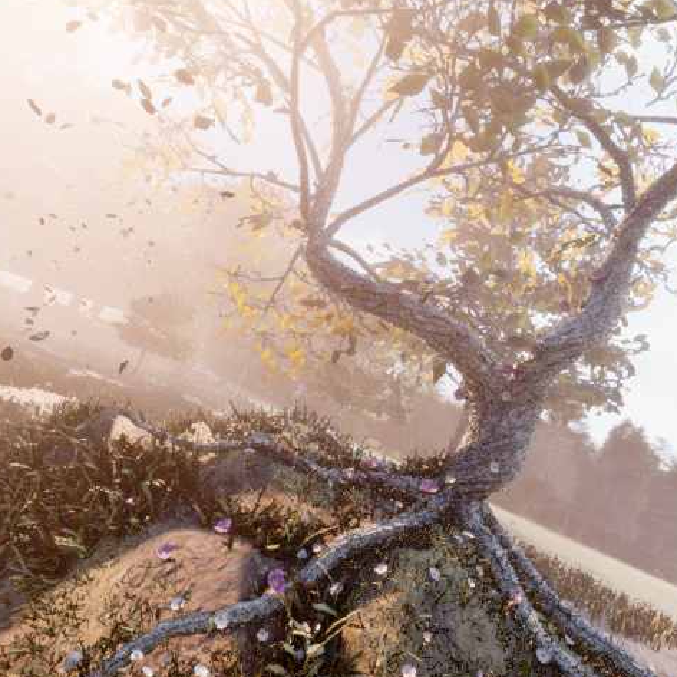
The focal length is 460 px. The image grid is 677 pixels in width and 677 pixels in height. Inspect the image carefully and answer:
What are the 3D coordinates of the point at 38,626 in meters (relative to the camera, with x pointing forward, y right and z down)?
(7.81, -5.08, 4.89)

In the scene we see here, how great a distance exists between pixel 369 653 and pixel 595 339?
950cm

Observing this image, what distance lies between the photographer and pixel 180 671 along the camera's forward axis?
6.18 metres

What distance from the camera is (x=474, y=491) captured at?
39.1 ft

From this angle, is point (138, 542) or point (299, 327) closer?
point (138, 542)

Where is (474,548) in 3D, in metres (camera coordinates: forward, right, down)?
(10.44, 3.18, 4.91)

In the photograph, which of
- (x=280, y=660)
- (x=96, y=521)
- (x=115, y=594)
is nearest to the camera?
(x=280, y=660)

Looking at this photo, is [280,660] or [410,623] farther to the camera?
[410,623]

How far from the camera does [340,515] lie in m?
11.1

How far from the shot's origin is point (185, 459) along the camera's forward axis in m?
11.7

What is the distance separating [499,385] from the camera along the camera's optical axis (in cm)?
1301

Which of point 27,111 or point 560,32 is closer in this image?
point 560,32

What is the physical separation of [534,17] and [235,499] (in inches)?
444

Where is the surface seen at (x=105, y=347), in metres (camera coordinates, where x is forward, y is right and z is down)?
(62.15, -30.87, 1.40)

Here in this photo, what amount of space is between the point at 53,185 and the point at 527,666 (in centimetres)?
7243

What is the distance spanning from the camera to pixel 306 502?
10.9 meters

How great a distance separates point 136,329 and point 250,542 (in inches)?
1386

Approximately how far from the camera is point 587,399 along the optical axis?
3386cm

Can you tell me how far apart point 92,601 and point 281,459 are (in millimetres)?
5186

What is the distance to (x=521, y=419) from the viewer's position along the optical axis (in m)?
12.3

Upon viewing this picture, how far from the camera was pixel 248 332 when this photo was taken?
62.8m

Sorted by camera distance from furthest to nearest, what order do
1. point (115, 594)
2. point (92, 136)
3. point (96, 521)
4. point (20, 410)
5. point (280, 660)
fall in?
1. point (92, 136)
2. point (20, 410)
3. point (96, 521)
4. point (115, 594)
5. point (280, 660)

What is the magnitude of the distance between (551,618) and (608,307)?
26.2 ft
